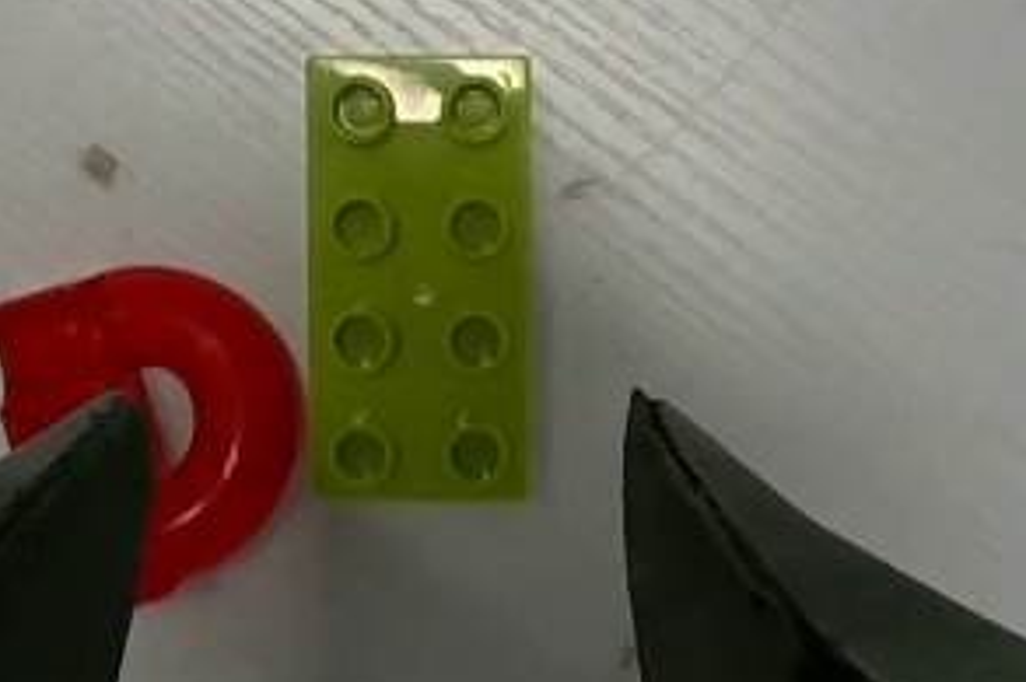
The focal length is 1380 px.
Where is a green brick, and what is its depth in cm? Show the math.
Pixel: (421, 141)
Edges: (420, 57), (420, 498)
Apparent span = 498 − 57 = 441 px
Real span ≈ 6.2 cm
Depth = focal length × real span / apparent span = 1380 × 6.2 / 441 = 19.4 cm
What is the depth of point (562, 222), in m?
0.211
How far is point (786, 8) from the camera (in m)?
0.208
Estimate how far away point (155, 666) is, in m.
0.219
